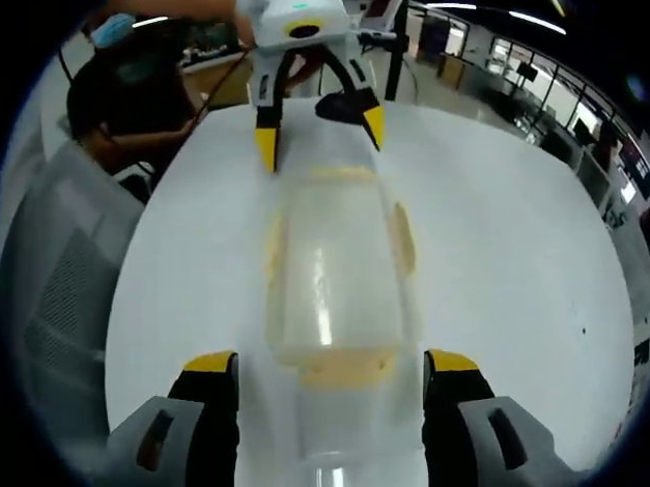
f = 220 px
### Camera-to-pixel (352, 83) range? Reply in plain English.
The camera is 16.9 cm from pixel (352, 83).

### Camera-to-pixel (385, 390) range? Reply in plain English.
The camera is 12.3 cm from pixel (385, 390).

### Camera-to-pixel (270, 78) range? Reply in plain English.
The camera is 16.2 cm from pixel (270, 78).

